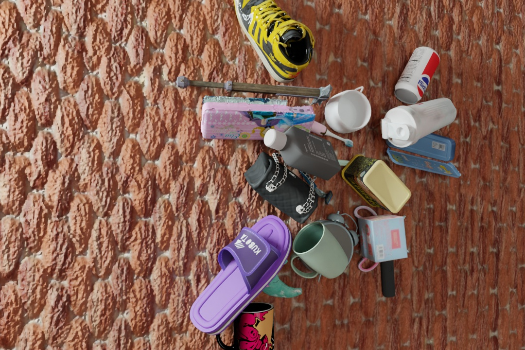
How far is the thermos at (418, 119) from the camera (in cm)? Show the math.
Edge pixels: (381, 130), (456, 116)
Physical span parallel to the image plane ≈ 18.3 cm
Span in the image = √((456 - 381)² + (130 - 116)²) = 76 px
Focal length ≈ 450 px
Distance = focal length × physical span / span in the image = 450 × 18.3 / 76 = 108.4 cm
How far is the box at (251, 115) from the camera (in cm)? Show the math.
Edge pixels: (201, 117), (313, 121)
Physical span parallel to the image plane ≈ 23.6 cm
Span in the image = √((313 - 201)² + (121 - 117)²) = 112 px
Distance = focal length × physical span / span in the image = 450 × 23.6 / 112 = 94.8 cm
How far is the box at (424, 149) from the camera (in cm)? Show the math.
Edge pixels: (385, 141), (454, 155)
Physical span parallel to the image plane ≈ 17.7 cm
Span in the image = √((454 - 385)² + (155 - 141)²) = 70 px
Distance = focal length × physical span / span in the image = 450 × 17.7 / 70 = 113.8 cm
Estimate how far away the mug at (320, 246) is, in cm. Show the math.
Edge pixels: (320, 221), (320, 275)
Physical span parallel to the image plane ≈ 11.3 cm
Span in the image = 275 - 221 = 54 px
Distance = focal length × physical span / span in the image = 450 × 11.3 / 54 = 94.2 cm
